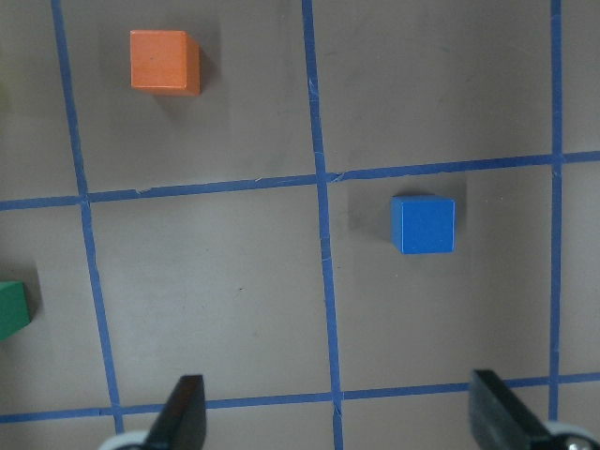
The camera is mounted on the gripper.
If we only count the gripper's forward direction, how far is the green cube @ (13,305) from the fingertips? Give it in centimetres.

28.0 centimetres.

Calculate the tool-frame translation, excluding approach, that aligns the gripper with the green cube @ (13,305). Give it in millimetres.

Left 309 millimetres, down 56 millimetres.

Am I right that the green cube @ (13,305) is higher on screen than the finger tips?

Yes.

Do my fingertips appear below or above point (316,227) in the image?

Below.

